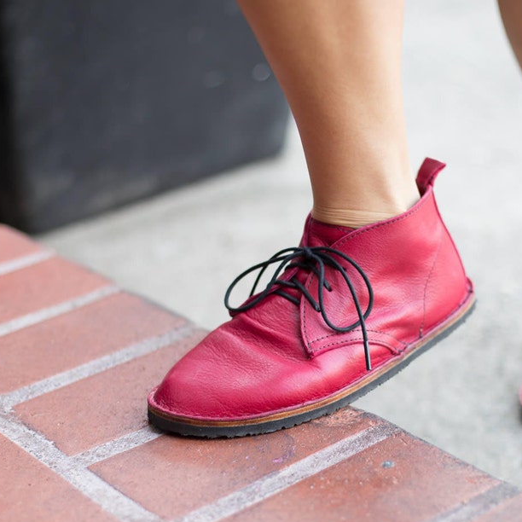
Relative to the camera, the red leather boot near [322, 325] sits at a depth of 100.3cm.
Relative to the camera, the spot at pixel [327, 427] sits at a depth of 99.4cm.
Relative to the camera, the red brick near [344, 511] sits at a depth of 91.2cm.
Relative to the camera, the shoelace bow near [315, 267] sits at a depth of 101.3cm.
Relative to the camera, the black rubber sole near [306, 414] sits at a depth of 99.3cm.
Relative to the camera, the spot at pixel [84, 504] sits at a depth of 92.1cm.
